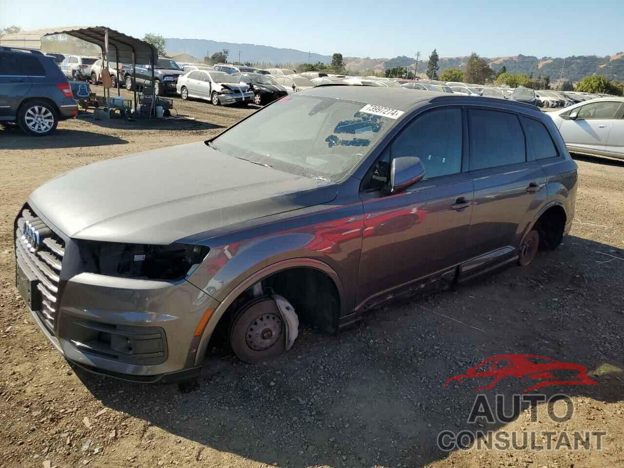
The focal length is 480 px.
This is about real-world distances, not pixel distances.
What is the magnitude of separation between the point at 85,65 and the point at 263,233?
103ft

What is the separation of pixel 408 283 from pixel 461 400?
37.9 inches

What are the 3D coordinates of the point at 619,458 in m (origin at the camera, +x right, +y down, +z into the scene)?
(1.74, 1.27, 2.71)

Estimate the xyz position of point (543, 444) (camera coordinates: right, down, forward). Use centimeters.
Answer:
(135, 123, 278)

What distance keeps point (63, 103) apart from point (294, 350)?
33.6ft

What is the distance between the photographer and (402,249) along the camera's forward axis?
11.4 feet

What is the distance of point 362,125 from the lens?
3537 mm

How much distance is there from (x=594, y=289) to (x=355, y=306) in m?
3.02

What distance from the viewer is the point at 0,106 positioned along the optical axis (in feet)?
33.5

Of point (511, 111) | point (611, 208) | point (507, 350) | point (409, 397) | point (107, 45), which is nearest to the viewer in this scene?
point (409, 397)

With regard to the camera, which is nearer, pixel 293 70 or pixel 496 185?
pixel 496 185

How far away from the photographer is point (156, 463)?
7.88ft

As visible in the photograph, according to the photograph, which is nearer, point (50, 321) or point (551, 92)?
point (50, 321)

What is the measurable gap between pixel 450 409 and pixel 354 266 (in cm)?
107

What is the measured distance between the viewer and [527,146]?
4562 mm

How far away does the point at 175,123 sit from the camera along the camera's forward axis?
15.0 m

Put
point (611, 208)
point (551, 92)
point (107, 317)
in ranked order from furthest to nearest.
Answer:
point (551, 92), point (611, 208), point (107, 317)

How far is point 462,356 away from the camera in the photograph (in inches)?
140

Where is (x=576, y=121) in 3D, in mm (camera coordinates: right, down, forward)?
(7093, -3008, 12805)

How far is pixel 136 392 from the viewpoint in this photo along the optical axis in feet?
9.39

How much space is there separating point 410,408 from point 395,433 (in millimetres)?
257

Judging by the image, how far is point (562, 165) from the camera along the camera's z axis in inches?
193

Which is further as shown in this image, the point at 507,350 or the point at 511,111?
the point at 511,111
